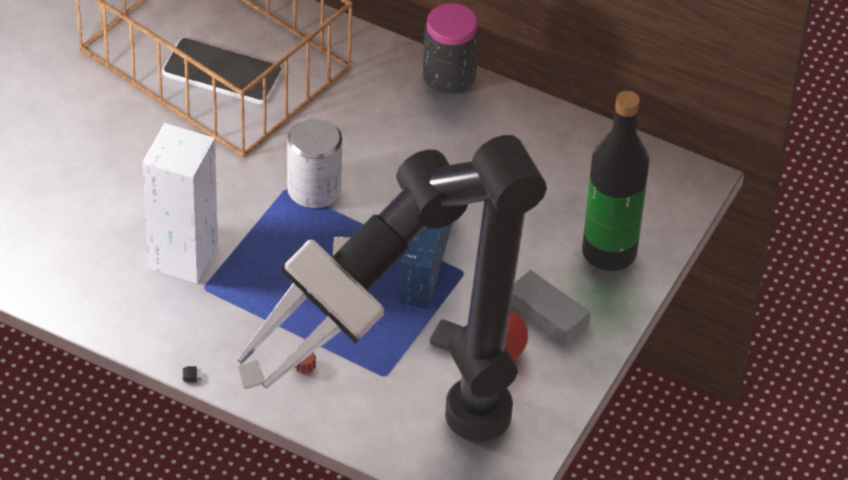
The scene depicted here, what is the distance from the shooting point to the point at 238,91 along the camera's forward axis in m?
4.234

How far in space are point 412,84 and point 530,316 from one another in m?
0.455

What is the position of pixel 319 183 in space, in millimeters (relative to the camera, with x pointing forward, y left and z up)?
(4233, 142, 77)

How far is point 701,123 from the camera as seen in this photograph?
4.525 metres

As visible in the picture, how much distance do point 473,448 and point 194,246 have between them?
0.463 meters

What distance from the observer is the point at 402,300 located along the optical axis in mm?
4165

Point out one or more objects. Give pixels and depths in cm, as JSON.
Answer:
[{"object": "box", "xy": [180, 202], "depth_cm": 406.7}, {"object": "jar", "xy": [450, 48], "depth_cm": 435.0}]

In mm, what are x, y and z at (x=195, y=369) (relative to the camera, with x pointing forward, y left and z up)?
(4078, 299, -170)

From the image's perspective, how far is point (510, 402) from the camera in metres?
4.029

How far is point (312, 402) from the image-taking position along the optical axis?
13.325 ft

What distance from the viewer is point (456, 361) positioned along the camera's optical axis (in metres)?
3.957

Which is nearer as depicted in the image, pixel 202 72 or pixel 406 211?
pixel 406 211

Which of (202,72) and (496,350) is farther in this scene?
(202,72)

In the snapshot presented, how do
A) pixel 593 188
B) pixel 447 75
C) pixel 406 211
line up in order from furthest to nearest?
pixel 447 75 → pixel 593 188 → pixel 406 211

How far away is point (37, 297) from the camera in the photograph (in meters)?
4.160

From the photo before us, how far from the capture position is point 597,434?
4.894 meters

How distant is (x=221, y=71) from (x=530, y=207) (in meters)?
0.856

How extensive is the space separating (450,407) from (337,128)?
449 mm
